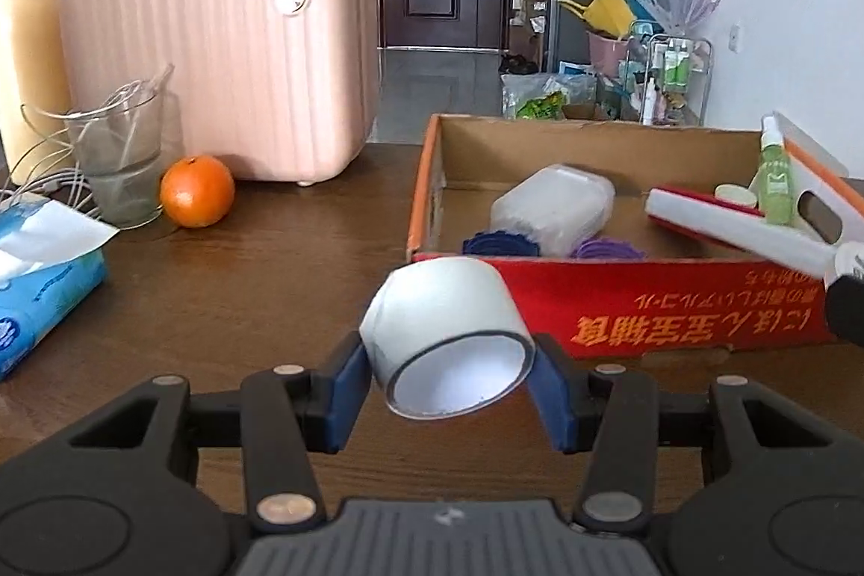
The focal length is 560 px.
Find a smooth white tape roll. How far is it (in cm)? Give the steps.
Position in the image: (448, 343)
Edges: (372, 370), (514, 303)
Size in the image = √((514 - 372)² + (370 - 303)²) = 157 px
Actual size ≈ 3.9 cm
Depth = focal length · actual size / size in the image = 560 · 3.9 / 157 = 13.9 cm
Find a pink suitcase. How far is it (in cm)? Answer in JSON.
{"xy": [258, 2], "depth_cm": 40.7}
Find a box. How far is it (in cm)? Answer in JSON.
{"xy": [697, 292], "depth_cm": 27.6}
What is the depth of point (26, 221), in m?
0.317
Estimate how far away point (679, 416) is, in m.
0.092
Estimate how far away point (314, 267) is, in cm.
38.4
